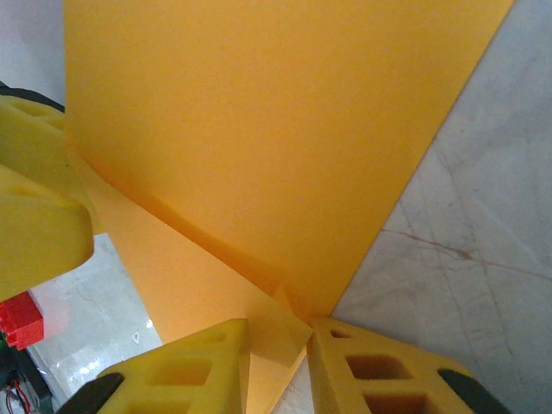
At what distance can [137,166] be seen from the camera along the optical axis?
11.7cm

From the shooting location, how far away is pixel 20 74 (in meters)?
0.187

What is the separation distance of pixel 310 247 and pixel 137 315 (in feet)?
0.385

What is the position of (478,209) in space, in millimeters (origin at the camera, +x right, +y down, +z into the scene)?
(36, 0, 61)

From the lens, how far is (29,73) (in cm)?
17.9

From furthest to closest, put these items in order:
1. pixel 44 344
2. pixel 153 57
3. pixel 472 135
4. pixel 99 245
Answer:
pixel 44 344
pixel 99 245
pixel 153 57
pixel 472 135

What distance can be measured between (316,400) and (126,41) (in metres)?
0.117

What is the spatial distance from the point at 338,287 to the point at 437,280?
2.3 centimetres

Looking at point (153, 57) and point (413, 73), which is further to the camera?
point (153, 57)

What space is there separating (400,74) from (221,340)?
0.223 feet

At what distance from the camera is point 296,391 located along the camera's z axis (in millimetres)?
104

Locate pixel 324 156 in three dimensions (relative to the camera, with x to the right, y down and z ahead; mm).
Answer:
(11, -11, 77)

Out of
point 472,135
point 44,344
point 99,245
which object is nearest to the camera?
point 472,135

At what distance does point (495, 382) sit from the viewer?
0.066 meters

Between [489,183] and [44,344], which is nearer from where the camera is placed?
[489,183]

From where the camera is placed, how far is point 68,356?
262 millimetres

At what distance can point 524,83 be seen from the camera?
53mm

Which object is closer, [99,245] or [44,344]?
[99,245]

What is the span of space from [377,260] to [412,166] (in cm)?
2.3

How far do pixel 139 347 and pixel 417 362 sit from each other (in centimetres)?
14.8

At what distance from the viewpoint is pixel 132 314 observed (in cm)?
16.7

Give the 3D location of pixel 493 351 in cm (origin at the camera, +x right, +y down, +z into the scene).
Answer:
(4.2, 2.8, 6.5)

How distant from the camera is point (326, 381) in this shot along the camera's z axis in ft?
0.210
